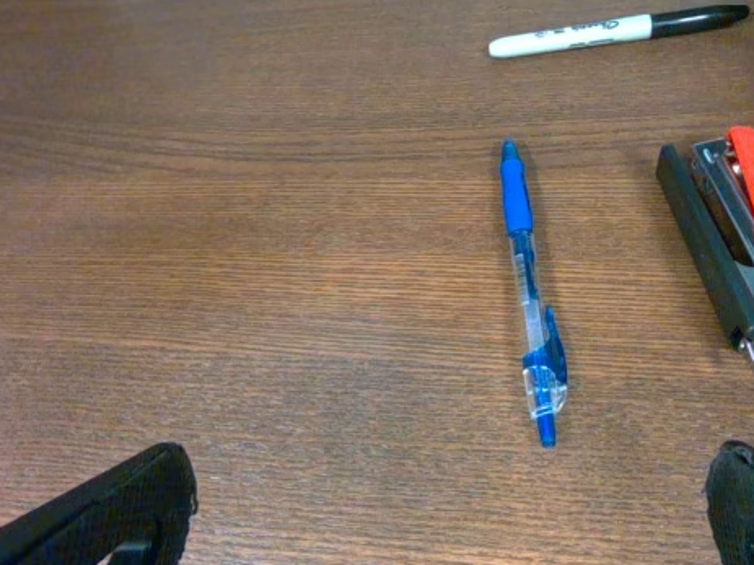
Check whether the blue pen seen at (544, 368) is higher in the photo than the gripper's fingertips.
Yes.
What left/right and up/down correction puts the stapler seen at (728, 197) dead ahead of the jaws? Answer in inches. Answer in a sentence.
You'd go 4.2 inches right and 0.4 inches up.
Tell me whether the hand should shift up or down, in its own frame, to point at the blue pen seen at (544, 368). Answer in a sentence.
It's down in the gripper's frame.
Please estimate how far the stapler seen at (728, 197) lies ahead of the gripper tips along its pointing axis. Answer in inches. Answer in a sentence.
That'd be 5.1 inches.
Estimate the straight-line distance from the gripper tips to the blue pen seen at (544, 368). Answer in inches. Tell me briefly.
Roughly 4.1 inches.
